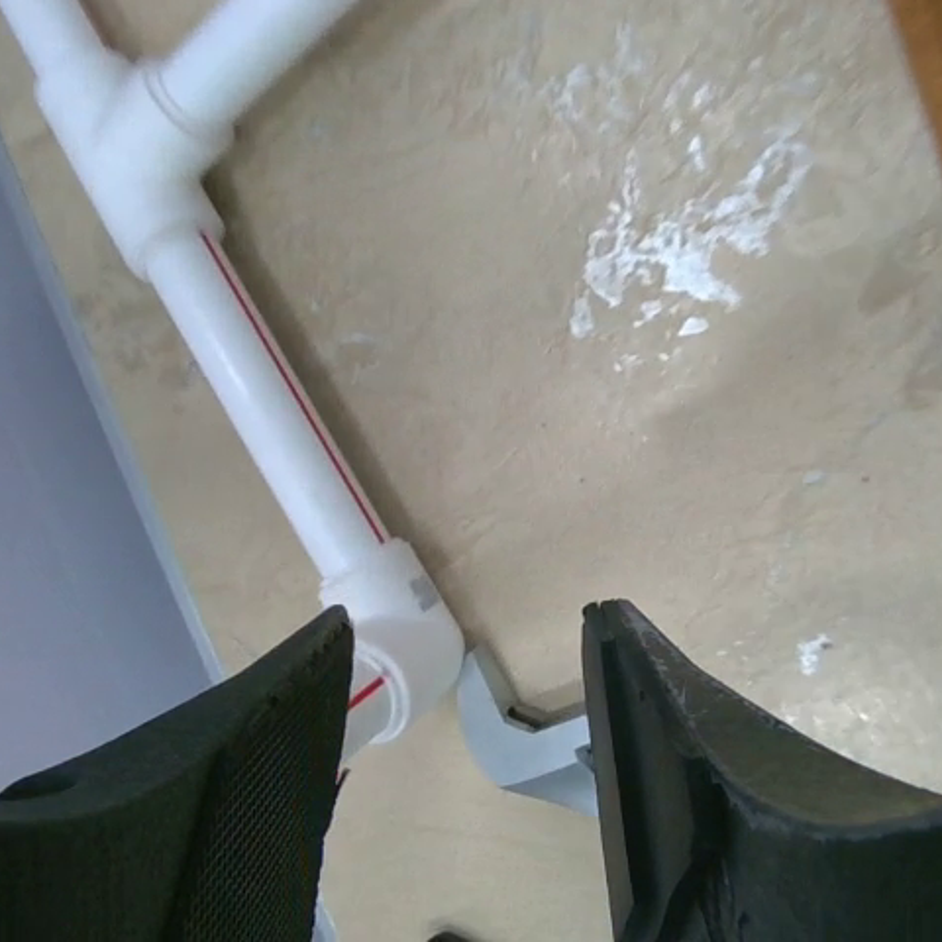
[INFO] finger-to-white pipe at 209,69 gap: 0.196 meters
